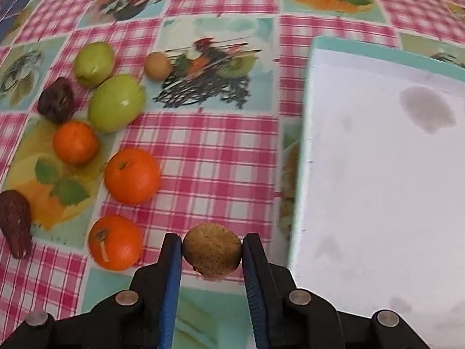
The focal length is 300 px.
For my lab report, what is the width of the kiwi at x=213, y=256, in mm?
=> 25 mm.
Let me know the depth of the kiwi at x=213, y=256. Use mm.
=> 113 mm.
